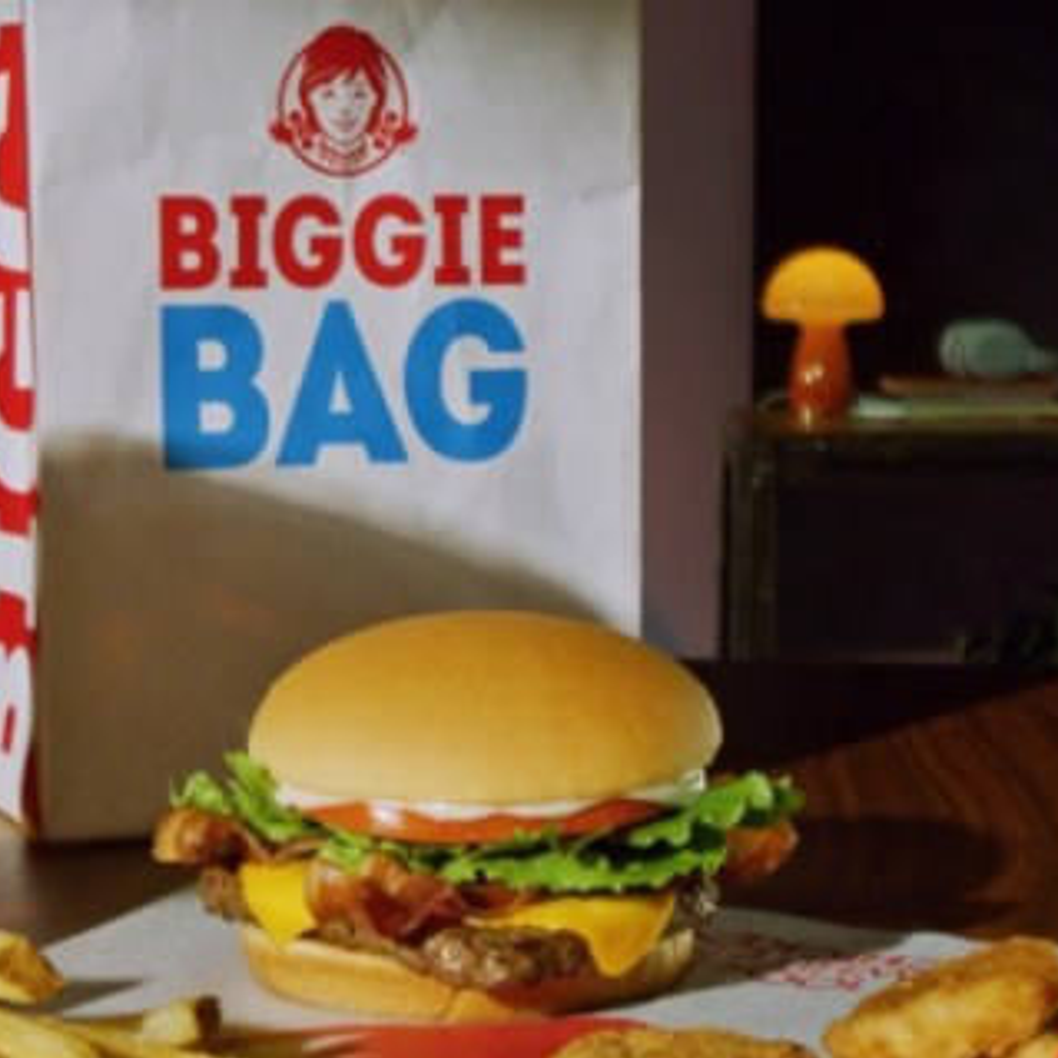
the bottom bun at x=442, y=996 major axis length = 0.09 m
the top bun at x=485, y=714 longest dimension = 0.10 m
